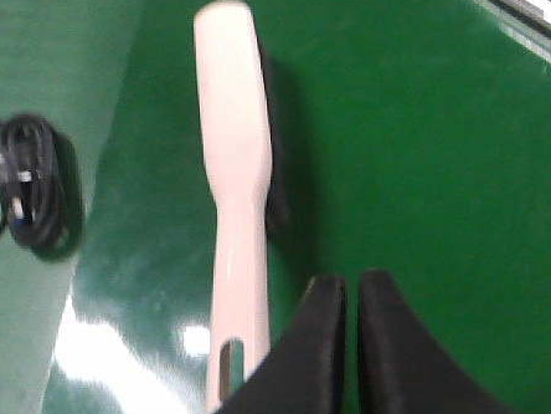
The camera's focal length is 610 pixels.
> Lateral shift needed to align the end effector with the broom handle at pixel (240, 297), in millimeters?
left by 44 millimeters
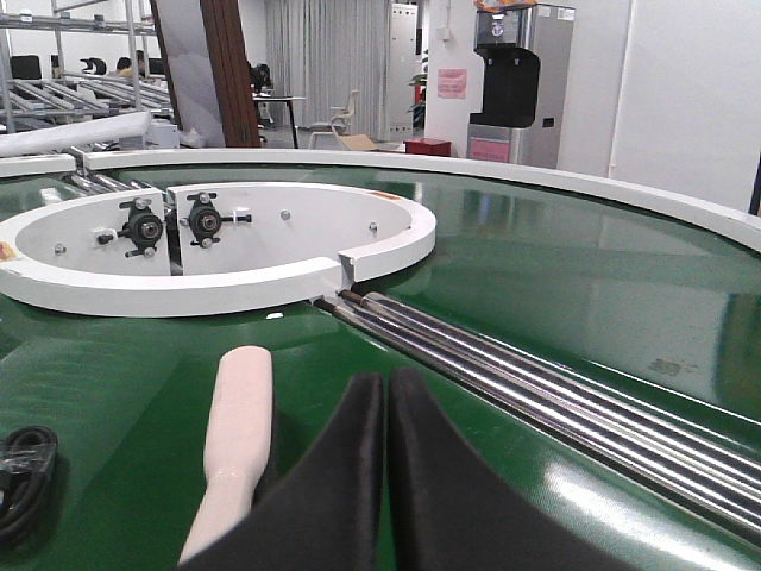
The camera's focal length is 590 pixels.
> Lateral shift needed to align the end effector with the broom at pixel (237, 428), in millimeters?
left by 81 millimeters
